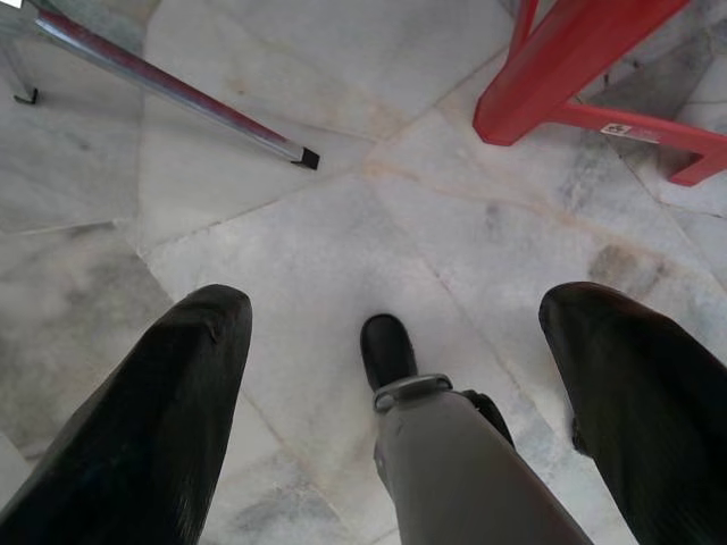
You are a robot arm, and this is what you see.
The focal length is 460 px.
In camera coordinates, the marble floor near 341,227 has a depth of 25.7 inches.
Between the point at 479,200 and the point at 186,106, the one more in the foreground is the point at 186,106.
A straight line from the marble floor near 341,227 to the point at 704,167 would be 18.9 inches long.
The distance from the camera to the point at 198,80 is 25.8 inches.
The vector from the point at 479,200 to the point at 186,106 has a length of 15.6 inches.
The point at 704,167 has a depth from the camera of 23.3 inches.
